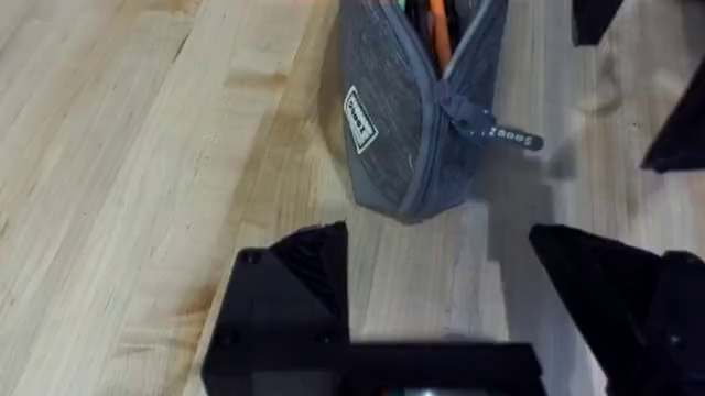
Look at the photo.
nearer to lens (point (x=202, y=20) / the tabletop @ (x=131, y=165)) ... tabletop @ (x=131, y=165)
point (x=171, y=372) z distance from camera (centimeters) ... 22.4
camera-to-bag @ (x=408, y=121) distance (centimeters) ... 20.3
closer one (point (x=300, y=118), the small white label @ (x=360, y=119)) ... small white label @ (x=360, y=119)
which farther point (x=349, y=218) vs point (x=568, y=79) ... point (x=568, y=79)
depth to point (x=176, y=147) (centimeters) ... 28.1
